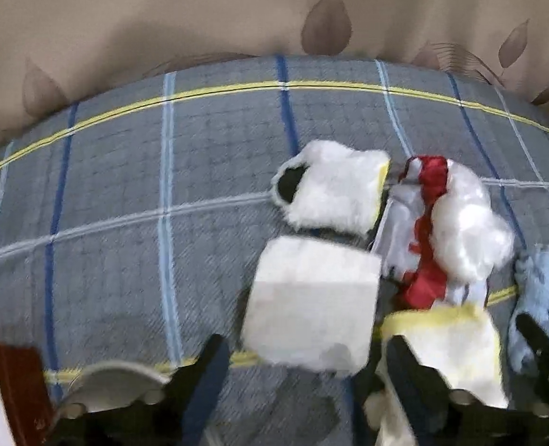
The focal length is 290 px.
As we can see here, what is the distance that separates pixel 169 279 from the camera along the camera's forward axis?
0.181 meters

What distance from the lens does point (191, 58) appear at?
0.238m

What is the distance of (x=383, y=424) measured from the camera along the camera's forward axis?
0.121 m

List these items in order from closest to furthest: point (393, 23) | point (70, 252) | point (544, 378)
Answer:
point (544, 378) → point (70, 252) → point (393, 23)

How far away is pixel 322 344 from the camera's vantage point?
0.142m

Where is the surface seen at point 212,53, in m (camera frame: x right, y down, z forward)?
(-0.062, -0.161, 0.240)

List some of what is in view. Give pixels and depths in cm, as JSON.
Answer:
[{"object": "bowl", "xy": [118, 391], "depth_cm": 14.2}, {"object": "white cloth", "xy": [312, 302], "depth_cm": 15.1}]

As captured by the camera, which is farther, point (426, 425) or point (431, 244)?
point (431, 244)

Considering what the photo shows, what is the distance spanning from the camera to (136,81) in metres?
0.239

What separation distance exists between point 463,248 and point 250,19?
0.816ft

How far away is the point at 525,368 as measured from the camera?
14.9cm

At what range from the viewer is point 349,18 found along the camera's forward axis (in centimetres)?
22.2

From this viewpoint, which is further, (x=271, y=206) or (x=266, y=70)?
(x=266, y=70)

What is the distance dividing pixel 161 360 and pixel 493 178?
32.9 centimetres

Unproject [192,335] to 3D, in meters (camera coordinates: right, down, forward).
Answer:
(-0.052, 0.068, 0.165)

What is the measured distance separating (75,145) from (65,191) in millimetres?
48

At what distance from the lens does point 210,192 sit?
20.8 cm

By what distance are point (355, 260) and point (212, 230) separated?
0.316 ft
